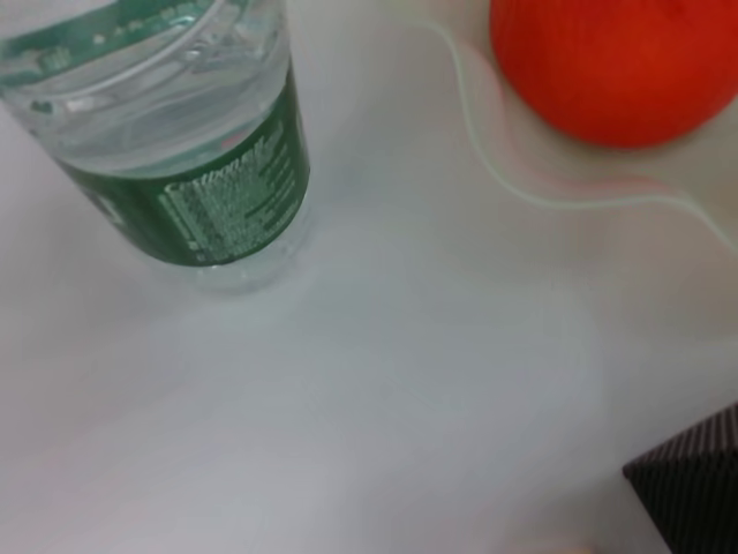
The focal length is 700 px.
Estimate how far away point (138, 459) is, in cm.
20.6
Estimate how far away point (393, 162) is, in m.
0.239
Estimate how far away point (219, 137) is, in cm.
14.5
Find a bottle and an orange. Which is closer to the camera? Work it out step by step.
Bottle: pixel (186, 128), depth: about 13.8 cm
Orange: pixel (617, 64), depth: about 20.1 cm
Comparison: 13.8 < 20.1
Answer: bottle
